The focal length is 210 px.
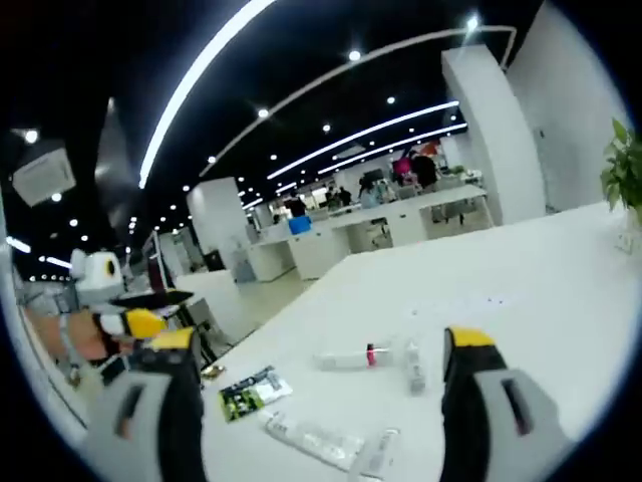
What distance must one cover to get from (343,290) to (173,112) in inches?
92.30

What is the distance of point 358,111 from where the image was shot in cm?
365.8

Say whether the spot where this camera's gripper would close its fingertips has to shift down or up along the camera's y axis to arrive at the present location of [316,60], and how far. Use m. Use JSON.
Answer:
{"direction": "up", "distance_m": 2.225}

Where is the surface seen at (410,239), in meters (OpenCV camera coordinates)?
(0.983, 0.011, 2.200)

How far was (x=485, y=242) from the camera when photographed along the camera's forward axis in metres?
0.652

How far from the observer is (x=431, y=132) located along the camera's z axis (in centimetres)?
451.0

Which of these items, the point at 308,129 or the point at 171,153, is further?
the point at 308,129

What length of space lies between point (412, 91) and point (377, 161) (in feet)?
6.748

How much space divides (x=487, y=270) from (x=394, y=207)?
2.290 m

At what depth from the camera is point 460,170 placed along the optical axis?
3.762 m

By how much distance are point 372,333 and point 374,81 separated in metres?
3.653

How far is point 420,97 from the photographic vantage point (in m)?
3.261

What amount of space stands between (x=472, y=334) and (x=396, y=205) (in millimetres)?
2879

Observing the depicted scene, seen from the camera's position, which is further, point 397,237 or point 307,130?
point 307,130

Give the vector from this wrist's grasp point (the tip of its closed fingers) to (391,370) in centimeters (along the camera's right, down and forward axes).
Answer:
(11.8, 19.0, 19.3)

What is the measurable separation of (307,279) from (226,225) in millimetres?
2393

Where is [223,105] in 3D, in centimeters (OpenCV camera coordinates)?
(-137.5, -183.6, 225.0)

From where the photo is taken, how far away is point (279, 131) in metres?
3.712

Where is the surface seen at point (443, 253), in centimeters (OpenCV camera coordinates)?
(47.7, 5.9, 72.8)

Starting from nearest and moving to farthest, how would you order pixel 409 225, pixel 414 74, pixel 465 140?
pixel 409 225 < pixel 414 74 < pixel 465 140

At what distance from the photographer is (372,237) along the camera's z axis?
13.465 feet

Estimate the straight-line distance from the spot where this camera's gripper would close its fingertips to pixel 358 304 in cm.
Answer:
52.1

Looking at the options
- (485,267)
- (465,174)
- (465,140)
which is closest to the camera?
(485,267)

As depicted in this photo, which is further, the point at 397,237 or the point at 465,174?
the point at 465,174

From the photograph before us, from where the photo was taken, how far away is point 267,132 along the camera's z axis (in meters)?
3.594

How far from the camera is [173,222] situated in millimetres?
4554

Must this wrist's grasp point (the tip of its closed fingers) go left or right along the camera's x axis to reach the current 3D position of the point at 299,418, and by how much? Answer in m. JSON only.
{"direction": "left", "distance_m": 0.052}
